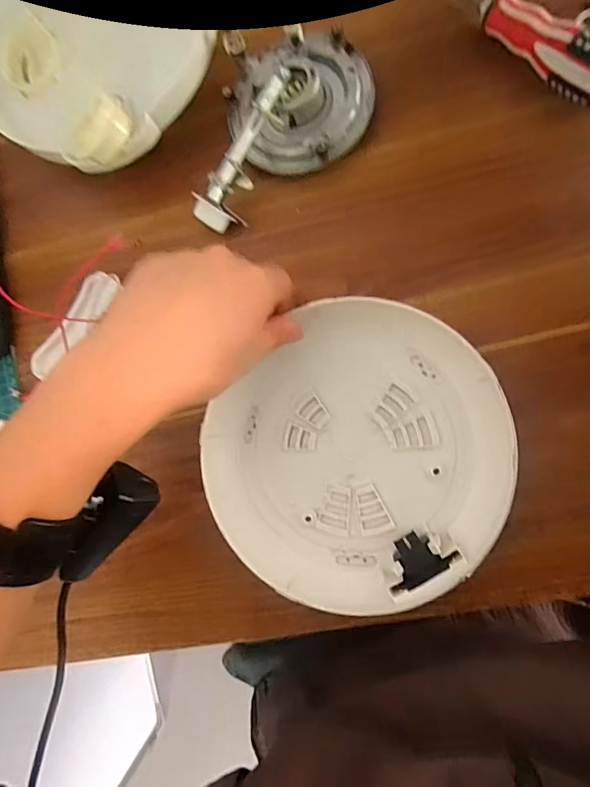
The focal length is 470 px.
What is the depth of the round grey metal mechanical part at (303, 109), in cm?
35.1
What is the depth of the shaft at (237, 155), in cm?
34.7
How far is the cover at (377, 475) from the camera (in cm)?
32.7
